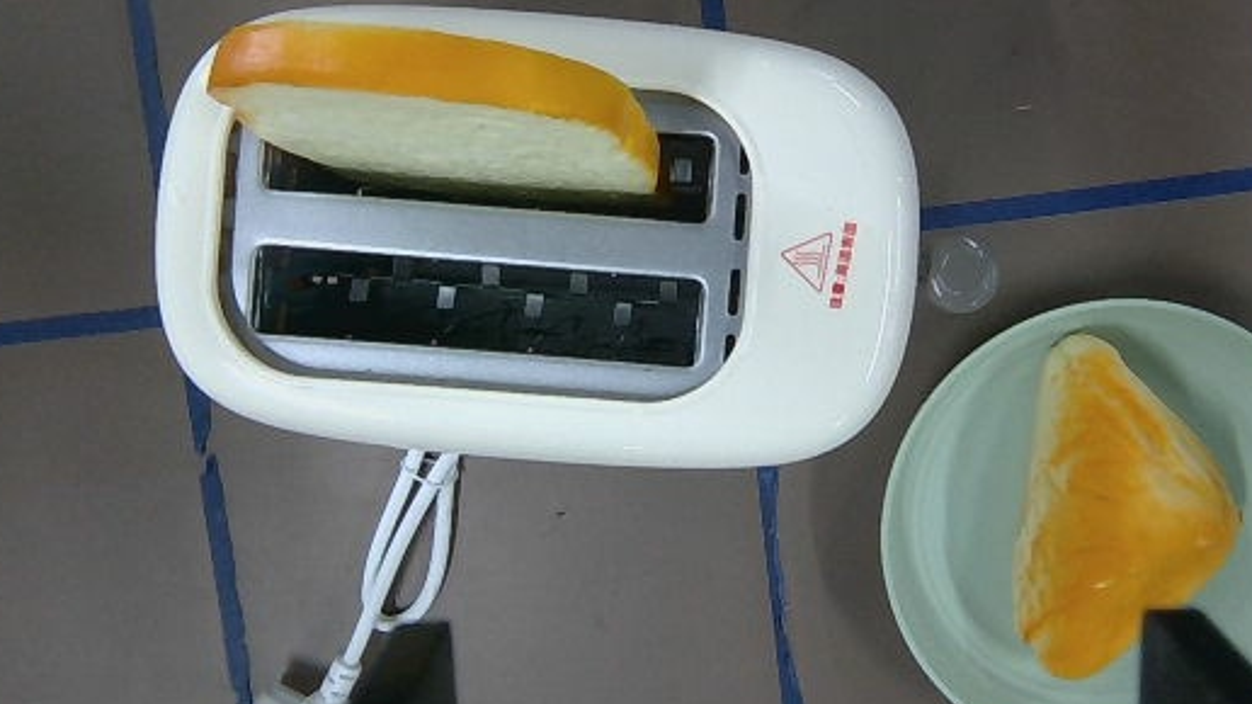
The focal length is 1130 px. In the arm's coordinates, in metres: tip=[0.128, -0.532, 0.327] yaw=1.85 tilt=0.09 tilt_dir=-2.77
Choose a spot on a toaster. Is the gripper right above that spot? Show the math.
Toaster: at (709, 321)
Going straight down, the gripper lands at: (755, 423)
Offset right in the picture ≈ -0.012 m
Offset up in the picture ≈ 0.030 m
Picture right, in the arm's axes = (cos(yaw), sin(yaw)) = (cos(1.85), sin(1.85)) = (-0.276, 0.961)
Picture up, in the arm's axes = (-sin(yaw), cos(yaw)) = (-0.961, -0.276)
Move = offset right · picture right + offset up · picture up = -0.012 · (-0.276, 0.961) + 0.030 · (-0.961, -0.276) = (-0.026, -0.020) m
New position = tip + move = (0.128, -0.532) + (-0.026, -0.020) = (0.102, -0.552) m
Length of the move = √((-0.026)² + (-0.020)²) = 0.033 m
Lined up (within 0.02 m)? 0.033 ≥ 0.02, so no
